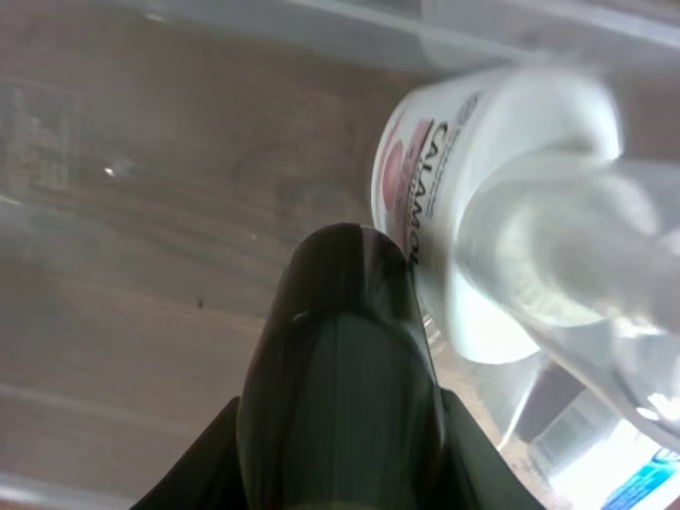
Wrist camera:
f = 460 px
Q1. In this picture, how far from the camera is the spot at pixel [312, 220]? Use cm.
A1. 19.1 cm

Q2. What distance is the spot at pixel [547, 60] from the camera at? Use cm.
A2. 17.6 cm

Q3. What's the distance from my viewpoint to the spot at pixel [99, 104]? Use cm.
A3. 17.7 cm

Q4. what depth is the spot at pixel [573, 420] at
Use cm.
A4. 20.9 cm

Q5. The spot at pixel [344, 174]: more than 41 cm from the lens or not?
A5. no

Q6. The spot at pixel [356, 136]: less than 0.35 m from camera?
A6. yes

